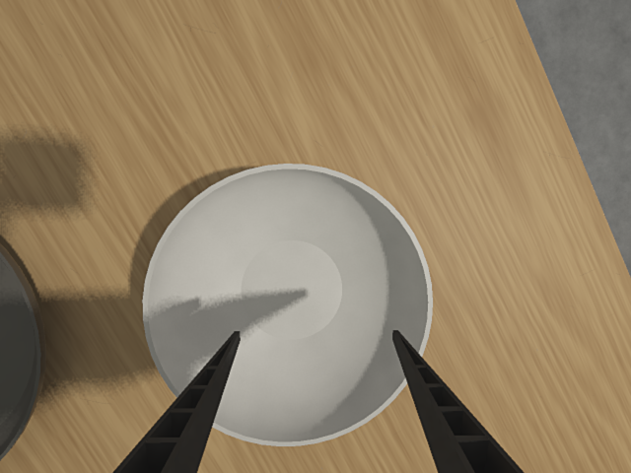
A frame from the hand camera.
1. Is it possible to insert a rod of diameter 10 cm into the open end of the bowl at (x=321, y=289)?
yes
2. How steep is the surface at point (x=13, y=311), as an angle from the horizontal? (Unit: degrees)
0 degrees
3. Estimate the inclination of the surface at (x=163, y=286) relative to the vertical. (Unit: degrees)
20 degrees
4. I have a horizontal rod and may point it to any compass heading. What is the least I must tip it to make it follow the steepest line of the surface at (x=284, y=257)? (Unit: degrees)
0 degrees
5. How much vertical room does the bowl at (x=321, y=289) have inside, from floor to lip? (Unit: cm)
4 cm
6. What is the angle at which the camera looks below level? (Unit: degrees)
84 degrees
